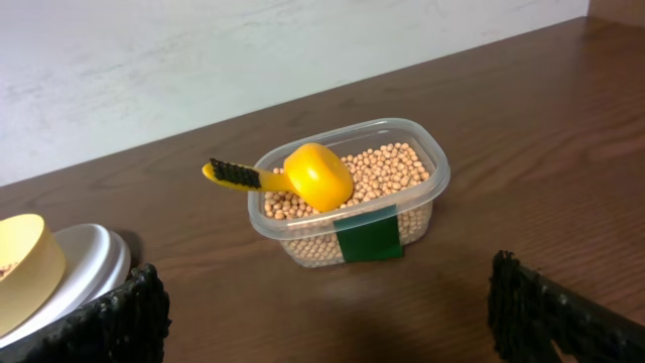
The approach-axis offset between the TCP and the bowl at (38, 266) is 13.8 cm.
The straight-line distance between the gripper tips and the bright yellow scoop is 17.0 cm.
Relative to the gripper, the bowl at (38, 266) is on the left.
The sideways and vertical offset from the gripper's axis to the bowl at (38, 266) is 23.0 cm left and 10.3 cm down.
